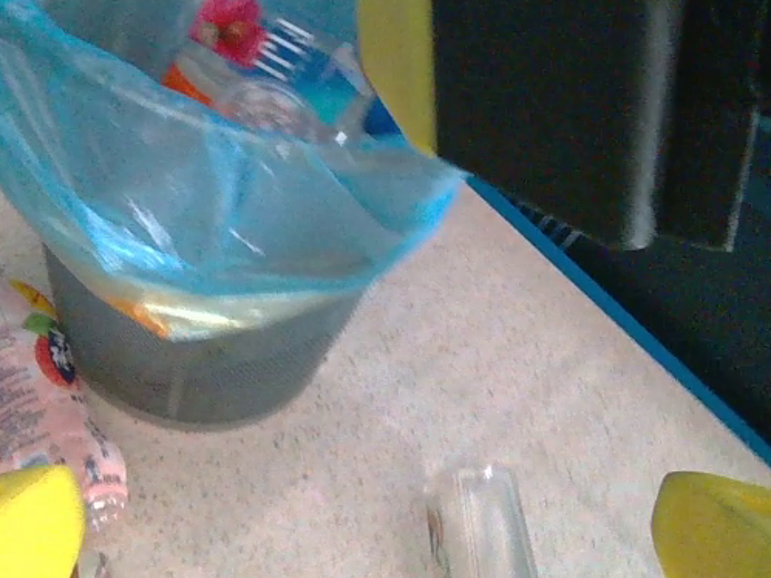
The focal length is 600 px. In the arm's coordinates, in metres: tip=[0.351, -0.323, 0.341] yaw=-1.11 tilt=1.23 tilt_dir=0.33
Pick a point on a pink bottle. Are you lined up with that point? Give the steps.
Pink bottle: at (5, 348)
Spot straight below the gripper: below the picture
Offset right in the picture ~ -0.136 m
Offset up in the picture ~ 0.170 m
Picture right, in the arm's axes = (cos(yaw), sin(yaw)) = (cos(-1.11), sin(-1.11)) = (0.445, -0.896)
Picture up, in the arm's axes = (-sin(yaw), cos(yaw)) = (0.896, 0.445)
Move = offset right * picture right + offset up * picture up = -0.136 * (0.445, -0.896) + 0.170 * (0.896, 0.445) = (0.092, 0.198) m
Goal = tip + move = (0.351, -0.323) + (0.092, 0.198) = (0.443, -0.125) m
Length of the move = sqrt(0.092**2 + 0.198**2) = 0.218 m
Lined up (within 0.02 m)? 0.218 >= 0.02, so no
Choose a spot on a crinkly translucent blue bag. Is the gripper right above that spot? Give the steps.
Crinkly translucent blue bag: at (204, 224)
Spot straight below the gripper: below the picture
Offset right in the picture ~ -0.036 m
Offset up in the picture ~ 0.130 m
Picture right, in the arm's axes = (cos(yaw), sin(yaw)) = (cos(-1.11), sin(-1.11)) = (0.445, -0.896)
Picture up, in the arm's axes = (-sin(yaw), cos(yaw)) = (0.896, 0.445)
Move = offset right * picture right + offset up * picture up = -0.036 * (0.445, -0.896) + 0.130 * (0.896, 0.445) = (0.100, 0.090) m
Goal = tip + move = (0.351, -0.323) + (0.100, 0.090) = (0.451, -0.233) m
Length of the move = sqrt(0.100**2 + 0.090**2) = 0.135 m
Lined up (within 0.02 m)? 0.135 >= 0.02, so no
